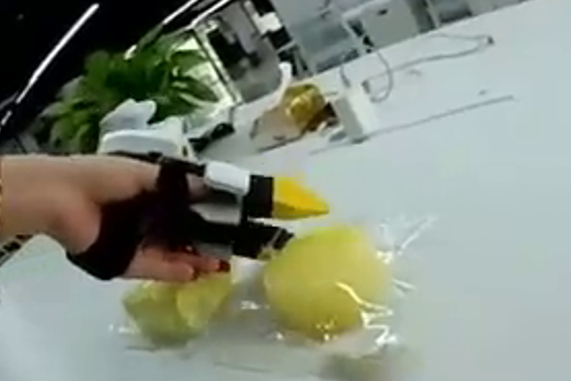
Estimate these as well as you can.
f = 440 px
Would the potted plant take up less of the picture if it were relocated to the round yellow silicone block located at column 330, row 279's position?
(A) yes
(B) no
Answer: B
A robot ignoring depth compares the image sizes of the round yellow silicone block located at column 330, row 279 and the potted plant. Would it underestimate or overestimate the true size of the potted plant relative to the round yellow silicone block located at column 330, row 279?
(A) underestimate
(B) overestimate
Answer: A
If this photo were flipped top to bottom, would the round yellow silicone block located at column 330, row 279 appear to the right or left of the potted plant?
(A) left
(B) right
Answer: B
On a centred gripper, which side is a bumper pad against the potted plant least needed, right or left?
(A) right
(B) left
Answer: A
